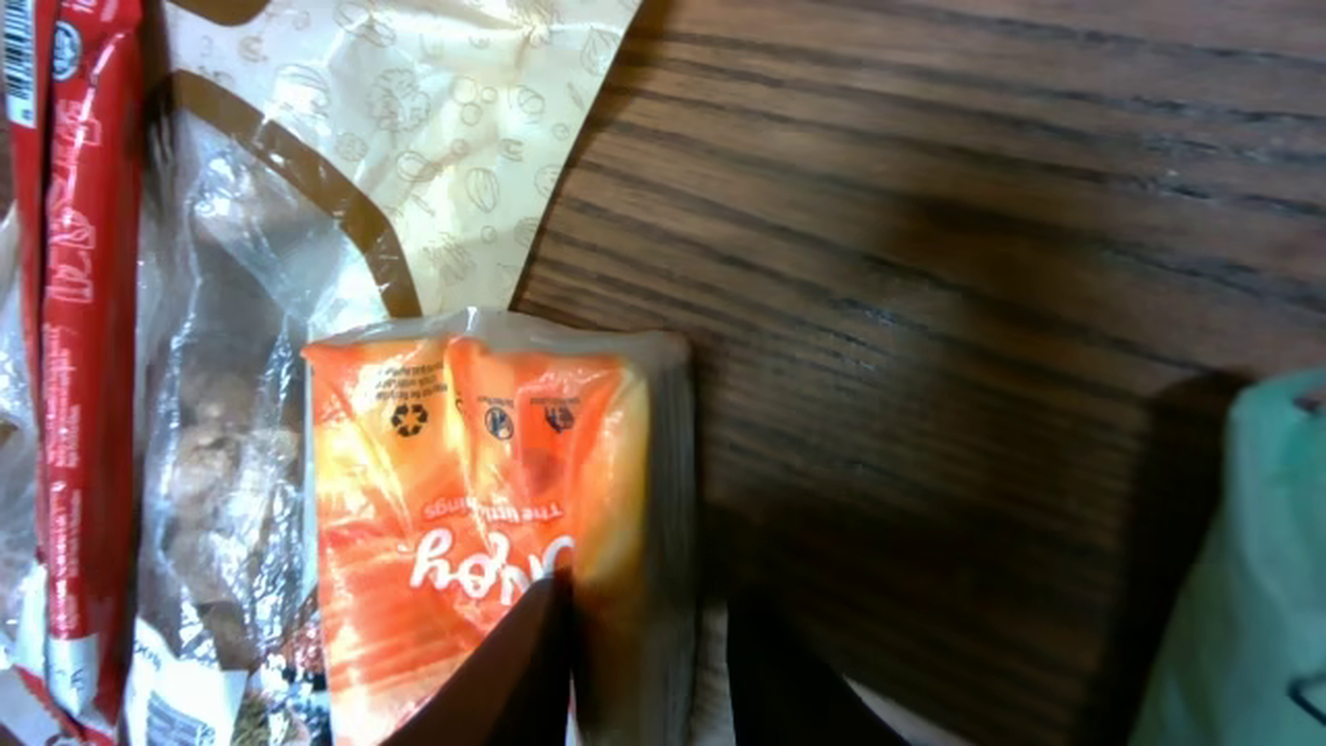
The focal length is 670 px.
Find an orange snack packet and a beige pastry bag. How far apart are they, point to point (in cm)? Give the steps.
Orange snack packet: pixel (481, 494), depth ~ 9.0 cm
Beige pastry bag: pixel (425, 197), depth ~ 9.6 cm
Gap across the image ~ 4.2 cm
Depth gap = 9.6 - 9.0 = 0.6 cm
Total distance = sqrt(gap across the image**2 + depth gap**2) = sqrt(4.2**2 + 0.6**2) = 4.2 cm
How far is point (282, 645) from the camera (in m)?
0.12
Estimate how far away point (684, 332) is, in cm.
9.8
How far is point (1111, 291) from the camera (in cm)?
7.5
